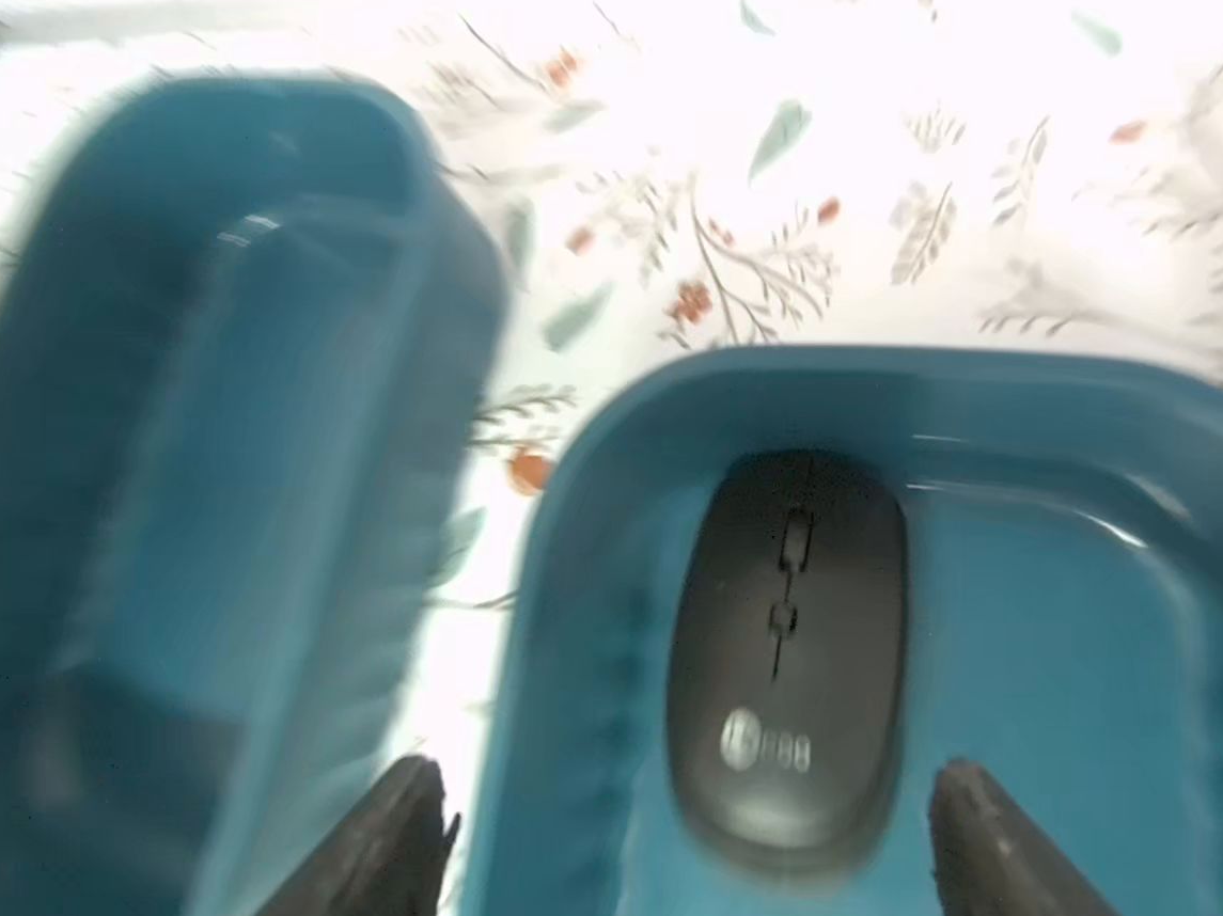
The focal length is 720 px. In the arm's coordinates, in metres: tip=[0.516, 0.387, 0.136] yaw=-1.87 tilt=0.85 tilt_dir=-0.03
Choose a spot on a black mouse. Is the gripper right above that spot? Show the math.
Black mouse: pixel (785, 656)
Spot straight below the gripper: (798, 750)
Gap right in the image ≈ -0.002 m
Gap up in the image ≈ 0.020 m
Image right, in the arm's axes = (cos(yaw), sin(yaw)) = (cos(-1.87), sin(-1.87)) = (-0.295, -0.956)
Image up, in the arm's axes = (-sin(yaw), cos(yaw)) = (0.956, -0.295)
Move = gap right × image right + gap up × image up = -0.002 × (-0.295, -0.956) + 0.020 × (0.956, -0.295) = (0.020, -0.004) m
New position = tip + move = (0.516, 0.387) + (0.020, -0.004) = (0.536, 0.383) m
Length of the move = √(0.020² + (-0.004)²) = 0.02040 m
Lined up (within 0.02 m)? 0.02040 ≥ 0.02, so no
